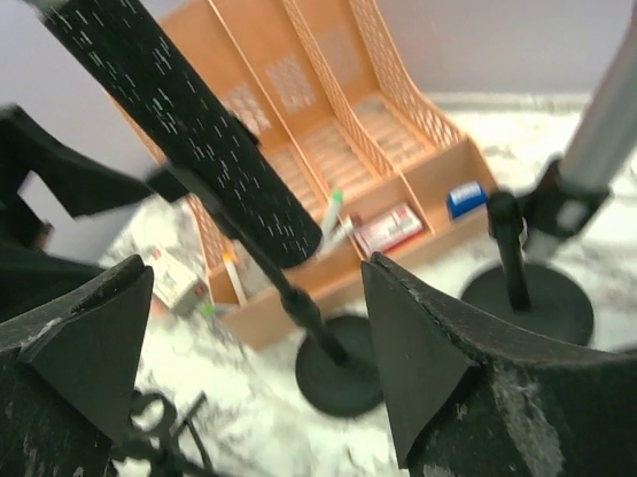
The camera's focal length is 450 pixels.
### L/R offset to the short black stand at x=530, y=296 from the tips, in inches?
right: 9.7

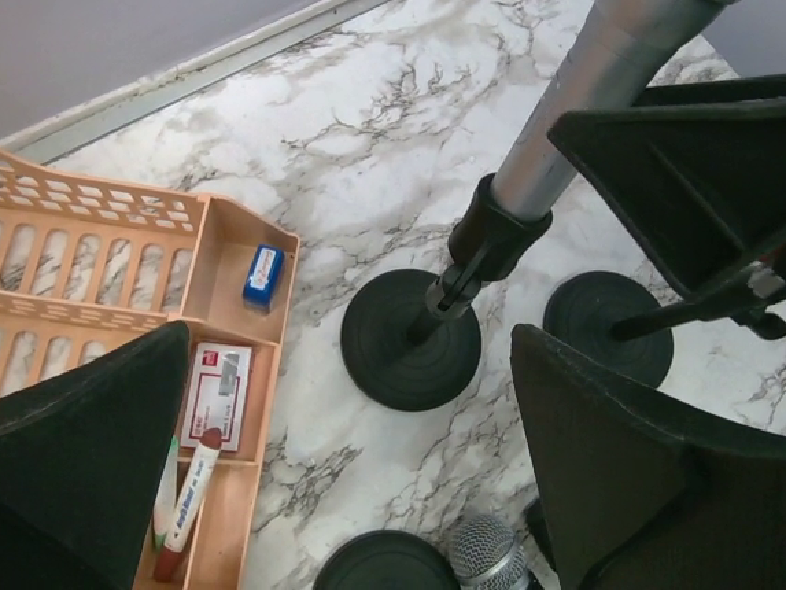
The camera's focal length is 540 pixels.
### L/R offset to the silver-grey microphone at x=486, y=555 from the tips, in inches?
right: 3.2

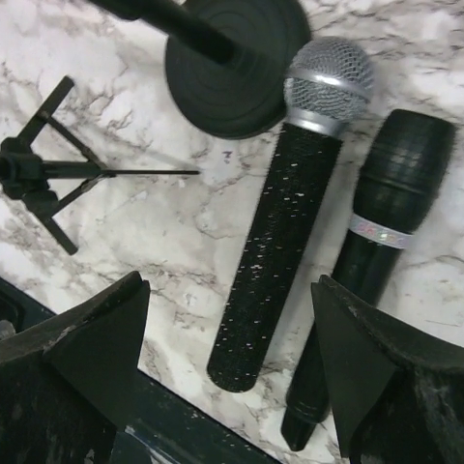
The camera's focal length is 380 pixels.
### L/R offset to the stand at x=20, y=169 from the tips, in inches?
left: 5.5

